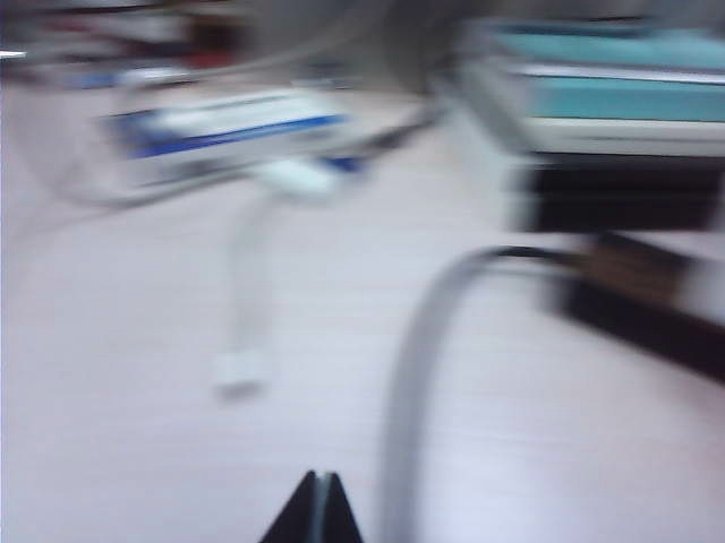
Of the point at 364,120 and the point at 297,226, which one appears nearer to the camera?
the point at 297,226

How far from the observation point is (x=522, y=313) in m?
0.32

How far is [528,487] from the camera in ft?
0.75

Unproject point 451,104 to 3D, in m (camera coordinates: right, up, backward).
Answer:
(0.078, 0.167, -0.509)

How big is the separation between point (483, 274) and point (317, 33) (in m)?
0.38

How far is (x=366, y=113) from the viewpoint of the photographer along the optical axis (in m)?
0.56

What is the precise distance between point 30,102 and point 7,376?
378mm

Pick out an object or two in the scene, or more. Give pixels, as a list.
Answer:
- blurred cable (412, 375)

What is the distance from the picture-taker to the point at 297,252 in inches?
13.91

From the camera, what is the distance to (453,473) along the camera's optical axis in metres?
0.23

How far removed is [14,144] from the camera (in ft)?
1.47

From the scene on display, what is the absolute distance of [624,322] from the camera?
0.973 feet

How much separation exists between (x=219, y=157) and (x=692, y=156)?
0.38 metres

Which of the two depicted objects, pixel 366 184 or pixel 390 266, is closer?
pixel 390 266

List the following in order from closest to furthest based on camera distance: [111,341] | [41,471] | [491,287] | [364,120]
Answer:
[41,471]
[111,341]
[491,287]
[364,120]

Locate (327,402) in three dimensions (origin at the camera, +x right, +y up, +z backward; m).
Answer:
(-0.022, -0.065, -0.257)

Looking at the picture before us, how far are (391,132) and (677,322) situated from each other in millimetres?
312

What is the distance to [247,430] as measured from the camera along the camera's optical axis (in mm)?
242
